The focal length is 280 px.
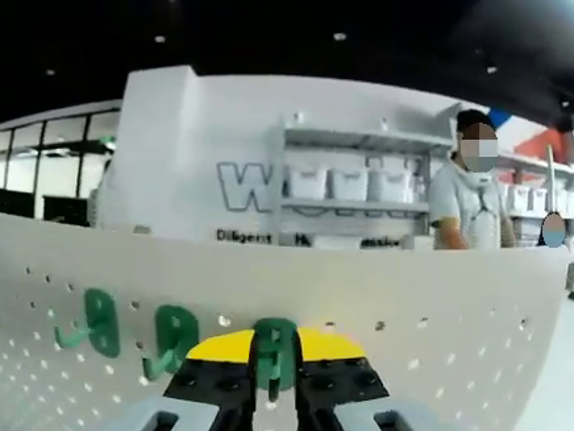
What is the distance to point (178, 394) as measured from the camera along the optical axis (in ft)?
0.203

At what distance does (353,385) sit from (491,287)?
118 mm

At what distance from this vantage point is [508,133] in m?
2.678

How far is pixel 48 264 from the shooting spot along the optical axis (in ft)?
0.434

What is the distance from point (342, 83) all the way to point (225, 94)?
3.976ft

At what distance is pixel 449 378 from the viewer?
0.130 metres

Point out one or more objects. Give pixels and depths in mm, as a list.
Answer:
- green hook (274, 351): 126 mm

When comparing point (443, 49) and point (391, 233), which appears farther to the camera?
point (391, 233)

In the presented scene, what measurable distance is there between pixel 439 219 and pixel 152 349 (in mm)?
1268

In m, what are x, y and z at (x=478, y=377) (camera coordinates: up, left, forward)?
(-0.109, -0.128, 0.130)

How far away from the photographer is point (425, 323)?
0.426 ft

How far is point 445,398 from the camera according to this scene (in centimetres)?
13.0

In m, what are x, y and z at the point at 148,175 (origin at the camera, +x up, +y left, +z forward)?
(0.356, 1.285, 2.345)

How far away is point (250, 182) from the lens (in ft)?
8.583

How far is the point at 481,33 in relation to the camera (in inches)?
60.90

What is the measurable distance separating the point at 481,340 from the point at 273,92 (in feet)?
9.235

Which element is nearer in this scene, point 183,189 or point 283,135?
point 283,135

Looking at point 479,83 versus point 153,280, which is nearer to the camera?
point 153,280
